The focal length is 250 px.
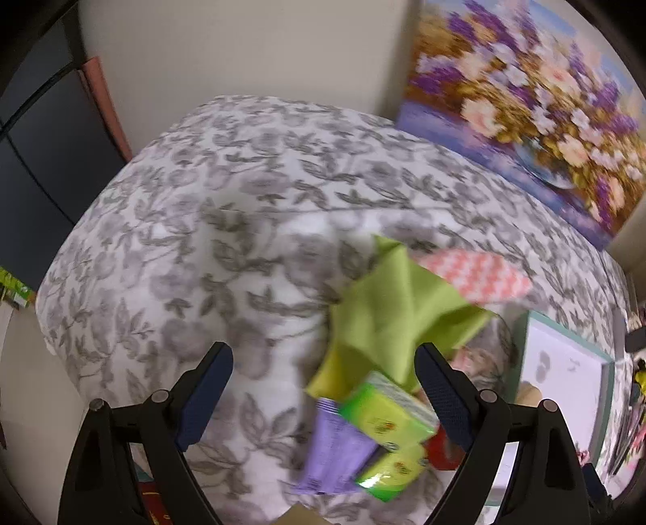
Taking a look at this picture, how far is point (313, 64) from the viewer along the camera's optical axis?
0.39 m

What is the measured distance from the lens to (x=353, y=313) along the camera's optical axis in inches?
7.49

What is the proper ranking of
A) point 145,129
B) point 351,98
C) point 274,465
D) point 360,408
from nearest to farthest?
1. point 360,408
2. point 274,465
3. point 351,98
4. point 145,129

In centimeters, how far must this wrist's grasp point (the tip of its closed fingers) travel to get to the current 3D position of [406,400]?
7.5

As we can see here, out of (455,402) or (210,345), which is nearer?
(455,402)

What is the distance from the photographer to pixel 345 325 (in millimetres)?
197

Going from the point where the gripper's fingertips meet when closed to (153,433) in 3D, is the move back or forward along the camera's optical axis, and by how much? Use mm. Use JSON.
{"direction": "back", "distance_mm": 81}

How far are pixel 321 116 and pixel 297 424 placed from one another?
50.1 cm

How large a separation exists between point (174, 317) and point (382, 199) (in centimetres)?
29.7

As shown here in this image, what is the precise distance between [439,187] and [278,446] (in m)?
0.39

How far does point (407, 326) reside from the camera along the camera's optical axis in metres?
0.17

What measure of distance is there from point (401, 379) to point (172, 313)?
0.794 ft

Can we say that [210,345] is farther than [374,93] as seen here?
No

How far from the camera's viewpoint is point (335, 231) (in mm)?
287

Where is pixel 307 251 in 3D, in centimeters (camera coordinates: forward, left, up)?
(27.6, 1.7, 2.9)

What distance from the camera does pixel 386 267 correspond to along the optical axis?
17.5cm

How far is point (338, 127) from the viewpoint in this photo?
397 millimetres

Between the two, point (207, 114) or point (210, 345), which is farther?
point (207, 114)

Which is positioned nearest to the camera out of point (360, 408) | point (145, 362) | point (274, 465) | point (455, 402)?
point (455, 402)

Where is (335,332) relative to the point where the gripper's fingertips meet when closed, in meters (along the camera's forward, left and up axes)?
(0.078, -0.012, -0.012)

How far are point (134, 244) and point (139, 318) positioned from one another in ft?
0.39

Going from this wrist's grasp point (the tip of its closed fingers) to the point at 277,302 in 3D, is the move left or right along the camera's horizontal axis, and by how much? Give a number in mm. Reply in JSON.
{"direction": "left", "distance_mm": 46}

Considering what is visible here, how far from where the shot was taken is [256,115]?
1.400ft

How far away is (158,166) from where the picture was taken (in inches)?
14.19

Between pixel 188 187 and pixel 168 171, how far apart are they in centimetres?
8.5

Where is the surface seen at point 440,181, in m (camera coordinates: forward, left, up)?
(0.337, -0.186, 0.151)

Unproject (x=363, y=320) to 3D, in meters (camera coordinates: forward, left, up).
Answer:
(0.184, -0.031, -0.033)
